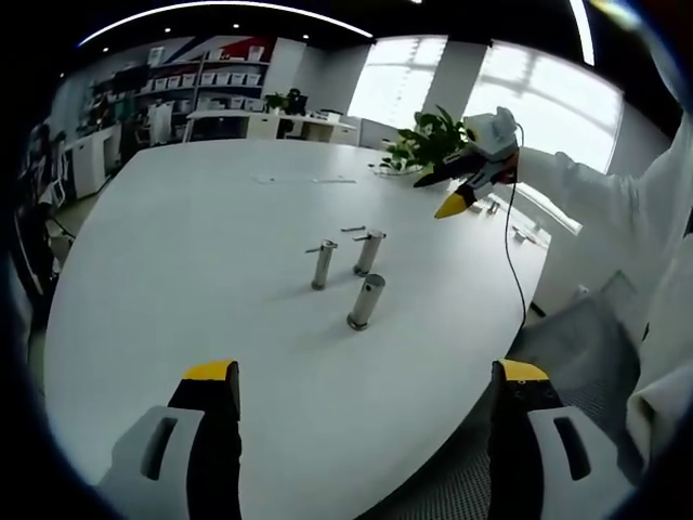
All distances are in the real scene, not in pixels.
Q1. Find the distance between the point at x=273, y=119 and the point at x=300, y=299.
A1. 2915 millimeters

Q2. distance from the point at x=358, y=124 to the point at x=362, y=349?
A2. 4199 millimeters

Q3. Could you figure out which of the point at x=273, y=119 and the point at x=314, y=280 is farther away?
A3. the point at x=273, y=119

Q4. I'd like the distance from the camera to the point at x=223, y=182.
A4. 438 millimeters

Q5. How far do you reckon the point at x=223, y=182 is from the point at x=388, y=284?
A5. 433 millimeters

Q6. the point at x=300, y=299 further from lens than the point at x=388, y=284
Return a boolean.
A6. false

